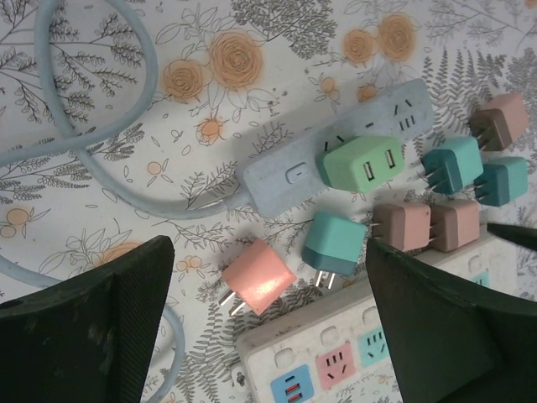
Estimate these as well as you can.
Question: Could you estimate how far the pale blue-grey power strip located at (282, 178) is from the fingertips of the gripper?
Options: 20 cm | 10 cm
Answer: 10 cm

Question: In the direction the gripper is pointing, how far off is the green plug located at (366, 161)?
Options: 7 cm | 4 cm
Answer: 7 cm

Question: I need the approach-axis distance from the fingertips to the pink plug located at (258, 276).
Options: 2 cm | 3 cm
Answer: 3 cm

Question: Which way is the green plug located at (366, 161) from the fingertips, left or right, and how far?
Options: right 6 cm | left 6 cm
Answer: right 6 cm

